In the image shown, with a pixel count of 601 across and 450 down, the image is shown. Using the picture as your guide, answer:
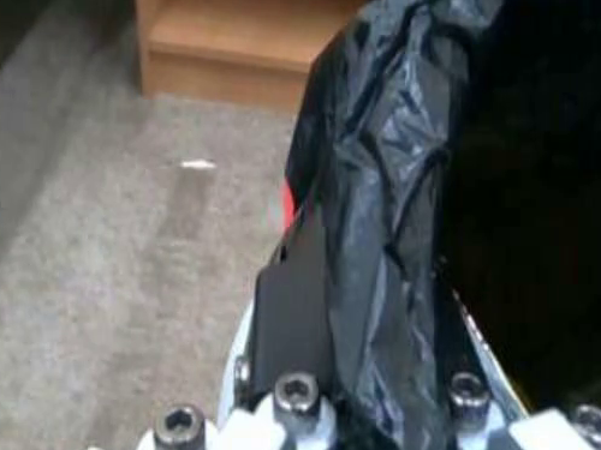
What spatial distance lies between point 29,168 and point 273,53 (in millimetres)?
354

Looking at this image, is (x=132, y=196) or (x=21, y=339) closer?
(x=21, y=339)

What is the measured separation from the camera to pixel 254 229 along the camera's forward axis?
0.72 meters

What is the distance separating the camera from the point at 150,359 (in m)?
0.58

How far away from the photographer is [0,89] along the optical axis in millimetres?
859

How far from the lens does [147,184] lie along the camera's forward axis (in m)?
0.75

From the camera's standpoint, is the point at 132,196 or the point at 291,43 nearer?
the point at 132,196

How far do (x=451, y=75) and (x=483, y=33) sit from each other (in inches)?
0.42

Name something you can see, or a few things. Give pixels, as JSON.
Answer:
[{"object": "black bag liner", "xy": [385, 185]}]

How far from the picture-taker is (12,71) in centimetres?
89.0

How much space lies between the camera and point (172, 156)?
2.606 feet

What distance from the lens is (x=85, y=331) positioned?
59.9cm

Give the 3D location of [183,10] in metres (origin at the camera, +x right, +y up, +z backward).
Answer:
(-0.181, 0.249, -0.910)

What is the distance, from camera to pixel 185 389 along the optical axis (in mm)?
565

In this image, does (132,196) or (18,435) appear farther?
(132,196)

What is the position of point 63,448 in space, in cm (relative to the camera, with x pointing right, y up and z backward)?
(-21.3, -15.1, -51.6)

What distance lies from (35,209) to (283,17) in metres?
0.44

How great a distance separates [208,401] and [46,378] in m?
0.16
